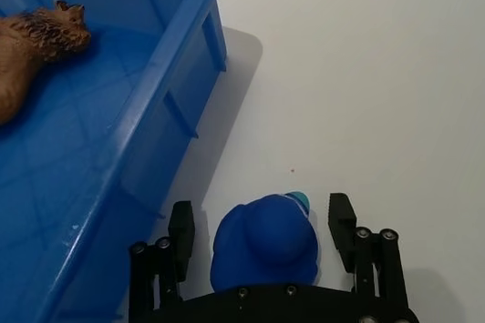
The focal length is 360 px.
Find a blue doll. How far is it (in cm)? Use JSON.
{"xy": [264, 245], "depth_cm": 13.8}
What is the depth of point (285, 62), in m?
0.224
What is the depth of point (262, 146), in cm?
19.9
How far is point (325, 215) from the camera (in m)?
0.180
